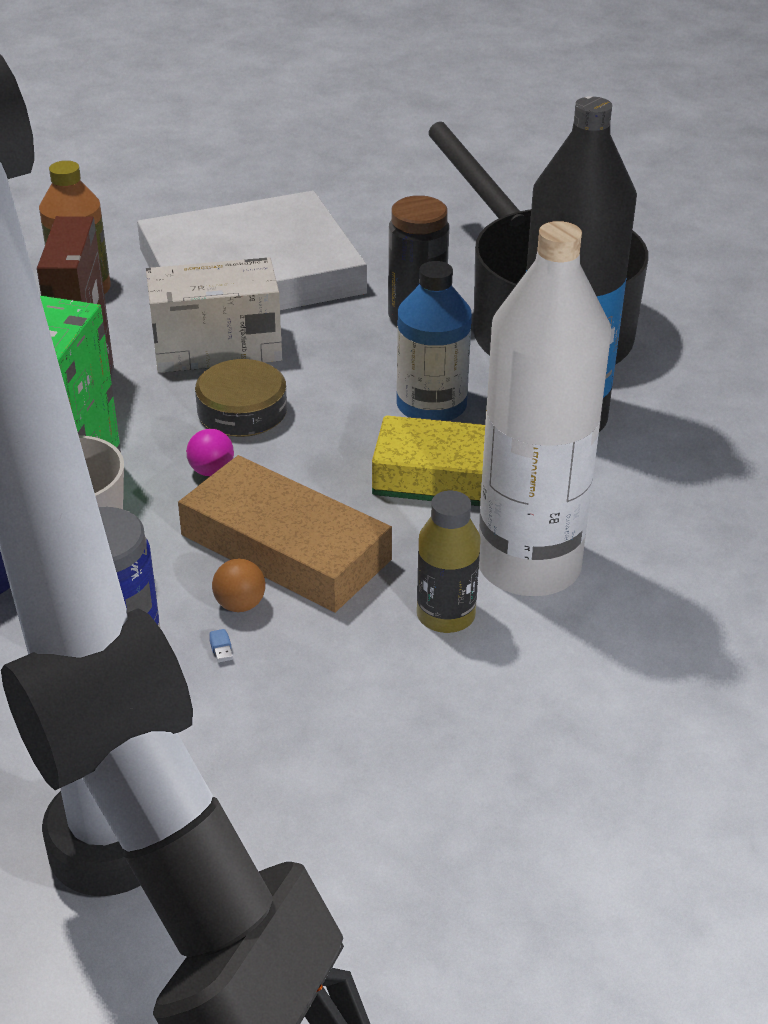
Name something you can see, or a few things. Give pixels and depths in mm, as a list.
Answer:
- sponge (428,458): 1279 mm

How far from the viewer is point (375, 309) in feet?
5.038

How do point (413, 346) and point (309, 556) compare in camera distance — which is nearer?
point (309, 556)

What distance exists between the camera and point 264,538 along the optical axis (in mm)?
1197

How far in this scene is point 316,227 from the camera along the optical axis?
159.4 centimetres

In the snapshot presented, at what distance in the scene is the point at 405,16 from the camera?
2.147 metres

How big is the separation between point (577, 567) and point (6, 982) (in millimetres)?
548

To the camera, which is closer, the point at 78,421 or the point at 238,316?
the point at 78,421

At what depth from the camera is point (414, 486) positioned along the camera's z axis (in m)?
1.286

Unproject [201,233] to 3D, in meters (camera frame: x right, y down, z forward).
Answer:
(-0.196, -0.300, 1.582)

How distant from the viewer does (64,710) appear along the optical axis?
664 mm

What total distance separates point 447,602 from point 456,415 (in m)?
0.291

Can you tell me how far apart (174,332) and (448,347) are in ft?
0.903

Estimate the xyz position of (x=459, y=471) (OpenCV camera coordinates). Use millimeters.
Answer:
(65, -35, 1268)

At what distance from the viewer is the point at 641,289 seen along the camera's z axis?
1.435 metres

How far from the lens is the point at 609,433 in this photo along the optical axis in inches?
54.06

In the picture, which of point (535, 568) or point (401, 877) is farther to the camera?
point (535, 568)

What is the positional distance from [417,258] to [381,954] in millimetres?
733
